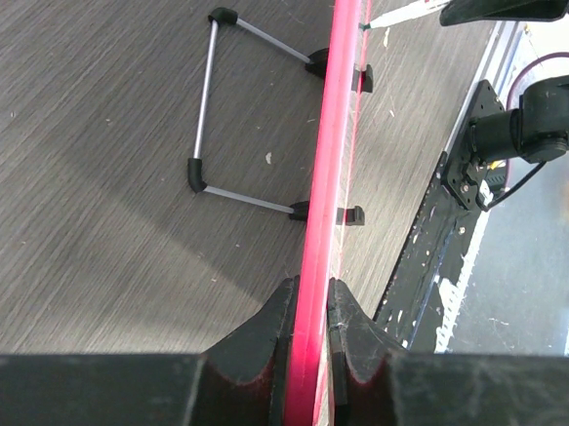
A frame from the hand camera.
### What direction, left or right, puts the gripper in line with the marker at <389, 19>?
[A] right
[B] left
[A]

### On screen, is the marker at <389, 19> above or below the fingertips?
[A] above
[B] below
[A]

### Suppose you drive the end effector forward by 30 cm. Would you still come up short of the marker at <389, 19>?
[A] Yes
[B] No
[B]

